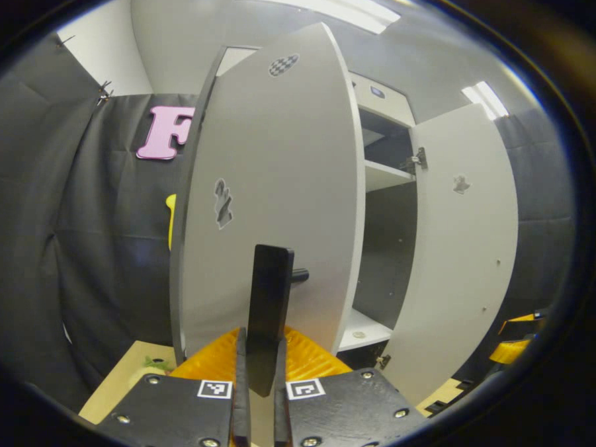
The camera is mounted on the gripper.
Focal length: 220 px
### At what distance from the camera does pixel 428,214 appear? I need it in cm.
Roughly 28.0 centimeters.

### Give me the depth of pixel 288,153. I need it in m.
Roughly 0.149 meters.

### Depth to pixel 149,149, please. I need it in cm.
Roughly 41.2 centimeters.

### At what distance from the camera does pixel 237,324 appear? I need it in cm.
Roughly 14.8 centimeters.

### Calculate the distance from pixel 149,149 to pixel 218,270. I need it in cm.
Roughly 47.6 centimeters.

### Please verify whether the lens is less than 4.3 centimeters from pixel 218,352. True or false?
False.

